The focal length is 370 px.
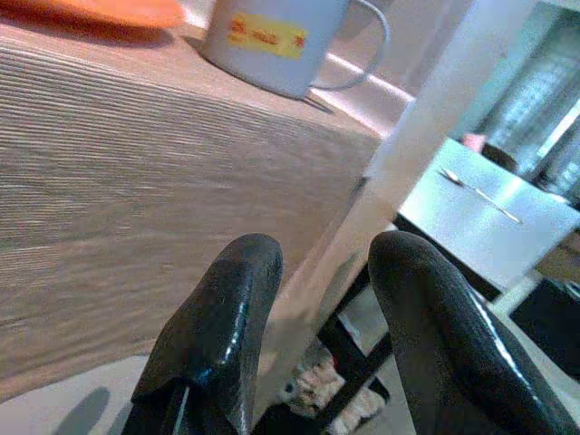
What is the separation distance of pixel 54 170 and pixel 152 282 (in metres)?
0.09

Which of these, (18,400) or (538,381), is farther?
(18,400)

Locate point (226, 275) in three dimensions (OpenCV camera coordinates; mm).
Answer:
(-13, 11, 71)

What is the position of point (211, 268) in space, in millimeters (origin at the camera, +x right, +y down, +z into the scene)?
(-17, 11, 79)

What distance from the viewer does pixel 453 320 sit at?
62mm

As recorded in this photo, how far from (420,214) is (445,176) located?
31.0cm

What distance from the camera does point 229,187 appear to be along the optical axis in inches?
7.34

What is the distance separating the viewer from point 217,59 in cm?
21.8

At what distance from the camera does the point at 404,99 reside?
0.28 metres

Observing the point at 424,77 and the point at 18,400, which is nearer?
the point at 18,400

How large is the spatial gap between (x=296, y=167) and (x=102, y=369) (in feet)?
0.58

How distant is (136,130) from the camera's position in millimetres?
134

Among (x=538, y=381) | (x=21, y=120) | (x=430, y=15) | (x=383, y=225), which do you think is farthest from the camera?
(x=383, y=225)

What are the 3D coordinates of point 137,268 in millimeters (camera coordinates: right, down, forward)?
(-79, 26, 186)

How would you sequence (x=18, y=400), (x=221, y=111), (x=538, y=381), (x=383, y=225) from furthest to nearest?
(x=383, y=225) → (x=18, y=400) → (x=221, y=111) → (x=538, y=381)

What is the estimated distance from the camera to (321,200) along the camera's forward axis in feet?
0.84

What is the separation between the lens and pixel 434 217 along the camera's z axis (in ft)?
1.47

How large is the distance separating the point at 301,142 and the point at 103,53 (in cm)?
10.1

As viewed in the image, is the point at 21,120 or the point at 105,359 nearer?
the point at 21,120

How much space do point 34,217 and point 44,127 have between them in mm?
36

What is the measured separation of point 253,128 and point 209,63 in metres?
0.07

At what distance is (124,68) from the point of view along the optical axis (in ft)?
0.42

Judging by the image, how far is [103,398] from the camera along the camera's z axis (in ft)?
0.85
